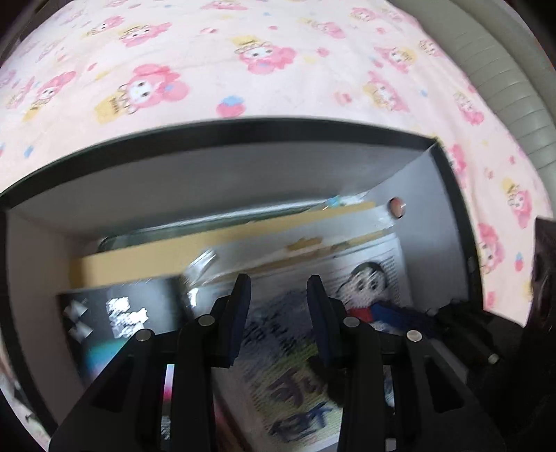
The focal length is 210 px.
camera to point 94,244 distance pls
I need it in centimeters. Depth: 15.8 centimeters.
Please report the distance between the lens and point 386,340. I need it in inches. That's 2.7 inches.
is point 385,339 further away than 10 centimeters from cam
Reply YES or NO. NO
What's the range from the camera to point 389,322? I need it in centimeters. Around 13.7 centimeters.
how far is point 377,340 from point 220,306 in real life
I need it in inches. ~2.6 inches
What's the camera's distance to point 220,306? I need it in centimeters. It's roughly 8.8 centimeters from the lens.
